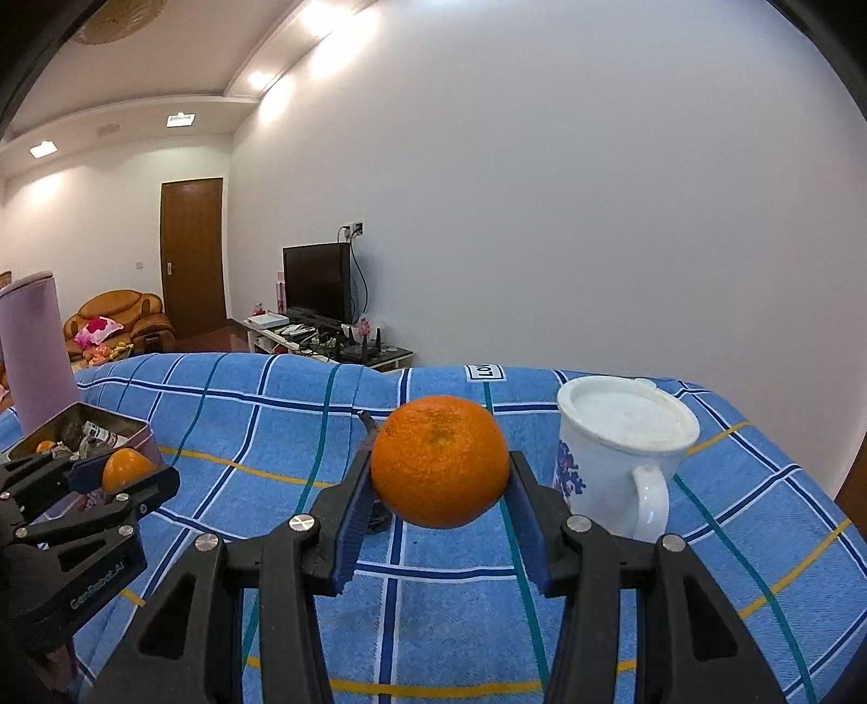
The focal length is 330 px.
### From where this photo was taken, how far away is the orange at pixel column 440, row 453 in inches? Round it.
4

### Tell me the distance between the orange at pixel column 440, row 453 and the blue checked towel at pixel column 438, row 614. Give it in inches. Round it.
5

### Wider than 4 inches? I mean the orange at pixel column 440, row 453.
nope

